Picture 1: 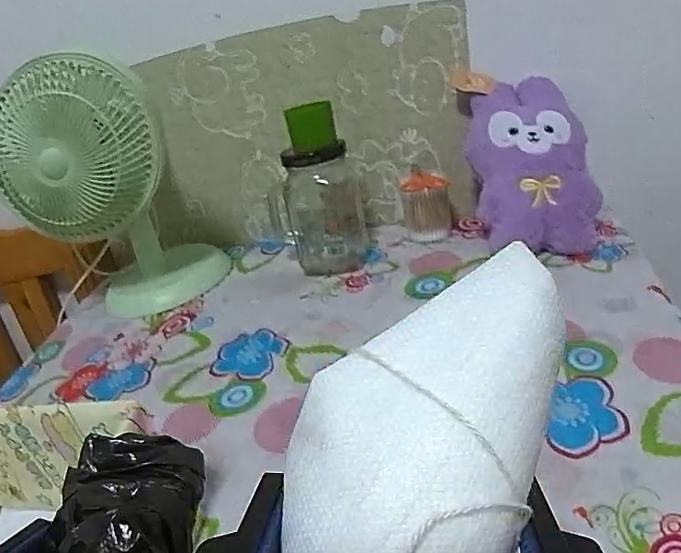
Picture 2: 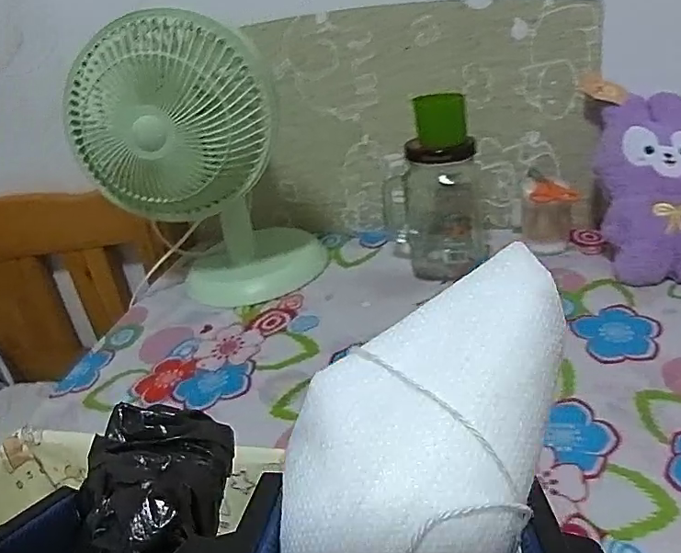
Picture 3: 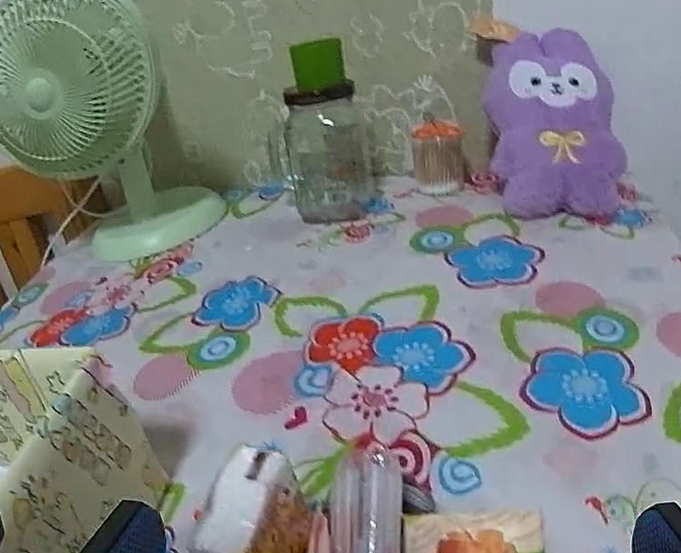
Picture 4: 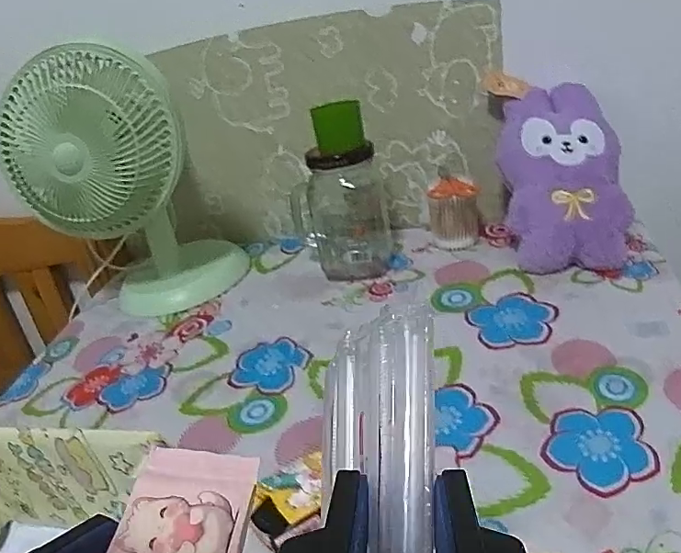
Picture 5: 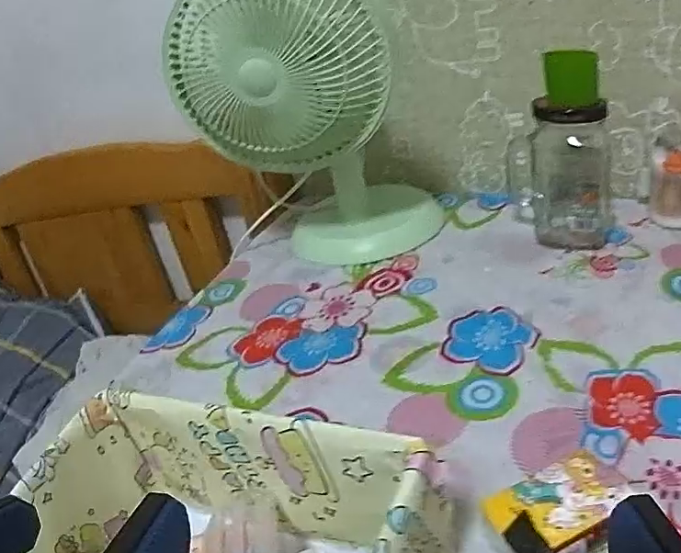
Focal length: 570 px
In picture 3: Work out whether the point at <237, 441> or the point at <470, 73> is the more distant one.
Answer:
the point at <470, 73>
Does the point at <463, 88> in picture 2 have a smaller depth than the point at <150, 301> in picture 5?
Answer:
yes
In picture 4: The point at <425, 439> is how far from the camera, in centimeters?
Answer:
approx. 11.7 centimetres
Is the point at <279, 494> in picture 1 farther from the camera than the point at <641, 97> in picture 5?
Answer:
no
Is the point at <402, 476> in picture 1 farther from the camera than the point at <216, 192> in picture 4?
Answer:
no
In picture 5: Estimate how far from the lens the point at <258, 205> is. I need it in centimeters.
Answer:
approx. 76.8 centimetres
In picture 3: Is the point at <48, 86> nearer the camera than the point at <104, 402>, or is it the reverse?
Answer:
the point at <104, 402>
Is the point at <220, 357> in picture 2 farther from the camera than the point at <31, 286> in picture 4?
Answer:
no
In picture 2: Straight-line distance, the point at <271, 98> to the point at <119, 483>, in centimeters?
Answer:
approx. 42.5 centimetres
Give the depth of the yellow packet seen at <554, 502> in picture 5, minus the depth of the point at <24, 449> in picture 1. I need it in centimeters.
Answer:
-6.7 centimetres
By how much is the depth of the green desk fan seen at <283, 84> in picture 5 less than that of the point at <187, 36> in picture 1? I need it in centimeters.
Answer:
22.6 centimetres
